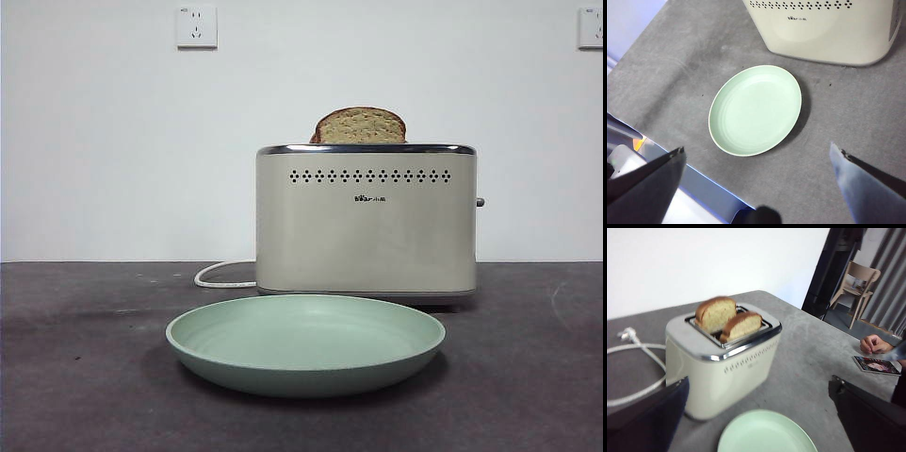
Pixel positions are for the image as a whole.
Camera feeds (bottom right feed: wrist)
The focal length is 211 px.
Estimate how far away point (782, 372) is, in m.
0.65
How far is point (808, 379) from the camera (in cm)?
64.8
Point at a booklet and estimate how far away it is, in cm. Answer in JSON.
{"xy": [877, 365], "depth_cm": 78.5}
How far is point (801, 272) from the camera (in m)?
1.50
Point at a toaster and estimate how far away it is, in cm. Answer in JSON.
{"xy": [723, 368], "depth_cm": 38.0}
